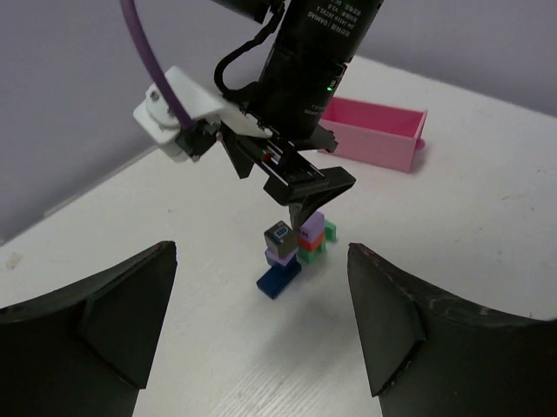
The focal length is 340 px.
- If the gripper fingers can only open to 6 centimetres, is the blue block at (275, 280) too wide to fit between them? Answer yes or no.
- no
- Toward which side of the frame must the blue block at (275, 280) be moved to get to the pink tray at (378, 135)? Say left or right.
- right
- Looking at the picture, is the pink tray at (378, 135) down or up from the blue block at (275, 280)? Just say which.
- up
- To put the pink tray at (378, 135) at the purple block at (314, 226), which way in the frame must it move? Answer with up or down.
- down
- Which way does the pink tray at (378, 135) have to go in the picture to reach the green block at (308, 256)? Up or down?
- down
